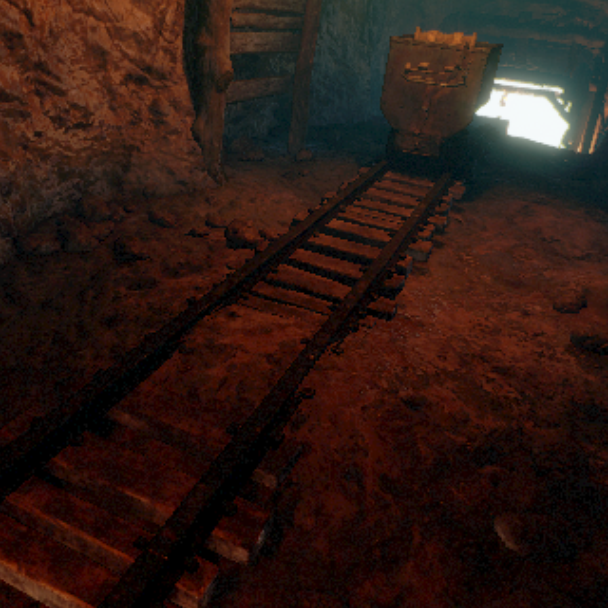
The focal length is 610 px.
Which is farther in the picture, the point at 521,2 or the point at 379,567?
the point at 521,2

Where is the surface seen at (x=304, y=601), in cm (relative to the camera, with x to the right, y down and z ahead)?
(-1, 101, 216)

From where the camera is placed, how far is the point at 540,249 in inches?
237

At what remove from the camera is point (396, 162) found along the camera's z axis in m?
7.36

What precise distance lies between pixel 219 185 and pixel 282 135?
11.7ft

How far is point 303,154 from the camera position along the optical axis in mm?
7897

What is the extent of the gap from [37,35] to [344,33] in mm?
7367

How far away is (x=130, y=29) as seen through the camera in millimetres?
5224

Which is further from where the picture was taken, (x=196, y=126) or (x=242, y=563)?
(x=196, y=126)

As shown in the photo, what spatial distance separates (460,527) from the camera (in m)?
2.59

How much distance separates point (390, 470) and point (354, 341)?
36.2 inches

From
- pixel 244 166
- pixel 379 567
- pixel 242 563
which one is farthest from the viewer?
pixel 244 166

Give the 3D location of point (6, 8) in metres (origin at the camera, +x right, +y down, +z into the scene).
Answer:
(-2.05, -2.04, 3.92)

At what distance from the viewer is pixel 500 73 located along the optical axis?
19638mm

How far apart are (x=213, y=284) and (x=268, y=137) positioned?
5.99 meters

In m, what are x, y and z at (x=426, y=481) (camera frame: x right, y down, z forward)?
(0.53, 0.76, 2.76)

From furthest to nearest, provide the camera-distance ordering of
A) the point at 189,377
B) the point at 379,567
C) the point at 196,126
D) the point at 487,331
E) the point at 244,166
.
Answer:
1. the point at 244,166
2. the point at 196,126
3. the point at 487,331
4. the point at 189,377
5. the point at 379,567

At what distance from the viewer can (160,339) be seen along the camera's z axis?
3083 mm

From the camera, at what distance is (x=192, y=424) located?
106 inches

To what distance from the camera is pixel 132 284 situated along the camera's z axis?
158 inches

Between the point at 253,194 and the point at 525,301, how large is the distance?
283 centimetres

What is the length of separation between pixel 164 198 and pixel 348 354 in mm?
3371

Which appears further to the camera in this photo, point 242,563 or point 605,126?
point 605,126
